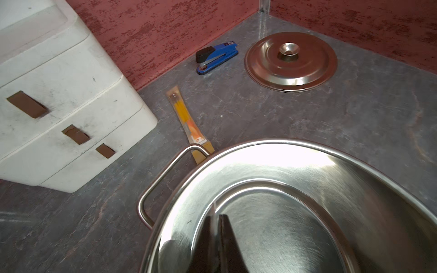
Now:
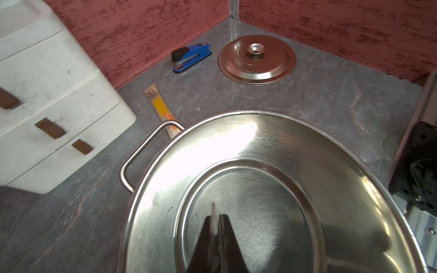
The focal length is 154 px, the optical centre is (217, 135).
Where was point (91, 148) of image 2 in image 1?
[114, 152]
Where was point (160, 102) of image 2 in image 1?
[182, 107]
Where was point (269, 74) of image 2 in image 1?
[303, 79]
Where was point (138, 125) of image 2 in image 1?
[159, 129]
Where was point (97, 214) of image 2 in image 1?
[116, 221]
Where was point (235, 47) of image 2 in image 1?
[265, 46]
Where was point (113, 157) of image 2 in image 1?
[134, 161]
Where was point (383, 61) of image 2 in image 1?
out of view
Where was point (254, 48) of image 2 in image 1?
[287, 48]
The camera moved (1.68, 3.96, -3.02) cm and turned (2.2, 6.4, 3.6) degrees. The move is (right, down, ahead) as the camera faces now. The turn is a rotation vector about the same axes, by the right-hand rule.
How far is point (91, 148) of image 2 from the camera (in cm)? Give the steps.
Same point in image 1: (114, 152)
Lens distortion: small
Without the rotation = (114, 152) rotated by (-2.2, -6.4, -3.6) degrees = (88, 167)
Disparity in y = 167 - 148 = 19 px
Pixels from centre = 167 - 135 = 32 px
Depth = (focal length * move down - pixels from centre * move ahead) / disparity = (154 * 3.96 - 32 * (-3.02)) / 19 = (609.84 - (-96.64)) / 19 = 706.48 / 19 = 37.2 cm
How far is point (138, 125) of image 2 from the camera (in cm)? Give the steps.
Same point in image 1: (159, 129)
Lens distortion: small
Without the rotation = (159, 129) rotated by (-2.2, -6.4, -3.6) degrees = (138, 139)
Disparity in y = 139 - 125 = 14 px
Pixels from centre = 139 - 135 = 4 px
Depth = (focal length * move down - pixels from centre * move ahead) / disparity = (154 * 3.96 - 4 * (-3.02)) / 14 = (609.84 - (-12.08)) / 14 = 621.92 / 14 = 44.4 cm
